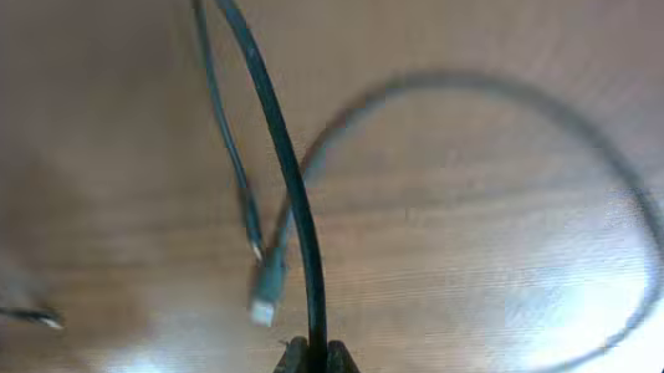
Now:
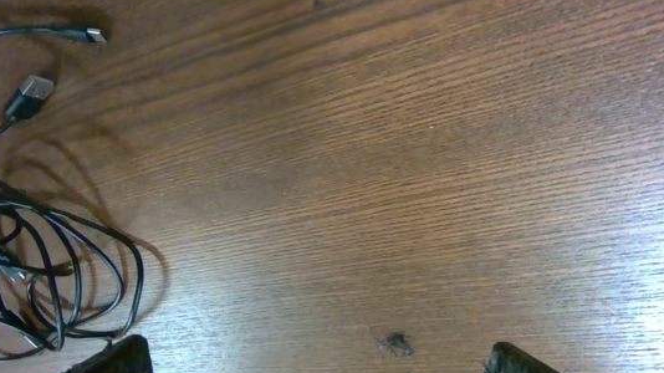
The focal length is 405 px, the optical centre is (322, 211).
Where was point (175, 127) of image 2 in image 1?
[146, 272]
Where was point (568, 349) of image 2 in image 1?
out of view
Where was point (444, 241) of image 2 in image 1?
out of view
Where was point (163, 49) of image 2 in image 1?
[142, 215]
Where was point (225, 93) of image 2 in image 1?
[187, 255]
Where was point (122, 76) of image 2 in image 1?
[106, 228]
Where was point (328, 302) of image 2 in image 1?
out of view
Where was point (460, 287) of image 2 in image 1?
out of view
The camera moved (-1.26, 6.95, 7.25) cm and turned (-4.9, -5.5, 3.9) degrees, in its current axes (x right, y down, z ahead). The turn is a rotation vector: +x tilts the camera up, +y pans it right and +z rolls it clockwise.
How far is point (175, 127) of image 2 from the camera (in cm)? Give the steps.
Same point in image 1: (146, 272)
Lens distortion: small
Corrected for the turn = (146, 272) rotated by (4.9, 5.5, -3.9) degrees = (195, 245)
Disparity in y = 245 - 127 = 118 px
Pixels from centre = 245 - 211 = 34 px
Depth = (focal length * move down - pixels from centre * move ahead) / disparity = (405 * 6.95 - 34 * 7.25) / 118 = (2814.75 - 246.5) / 118 = 2568.25 / 118 = 21.8 cm
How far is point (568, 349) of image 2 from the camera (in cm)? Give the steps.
Same point in image 1: out of view, so can't triangulate
Estimated depth: about 18.6 cm
